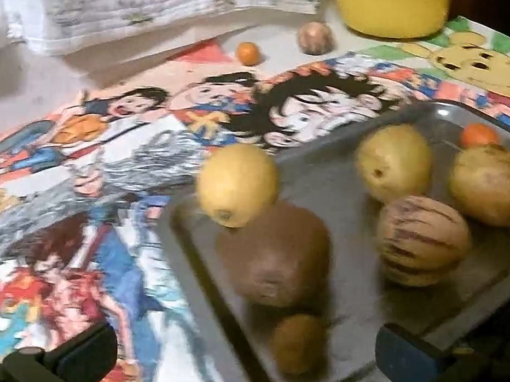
Query: If the robot shifts sideways to the camera's left, does it go away from or toward the yellow bowl at <389, 10>?
Result: away from
Query: Suppose the photo is turned upside down. Does the striped fruit at <423, 237> end up nearer the bottom than the small orange fruit at <471, 131>?
Result: no
Query: Suppose the small orange fruit at <471, 131> stays put and the brown fruit at <277, 259> gets nudged toward it. Seen from the camera, does the brown fruit at <277, 259> slide right or left?
Result: right
Query: Which word wrongly describes where the small orange fruit at <471, 131> is relative to the brown fruit at <277, 259>, left or right?
Result: left
Query: Does a leftward nudge carry the yellow bowl at <389, 10> away from the centre or toward the centre of the image?
Result: toward the centre
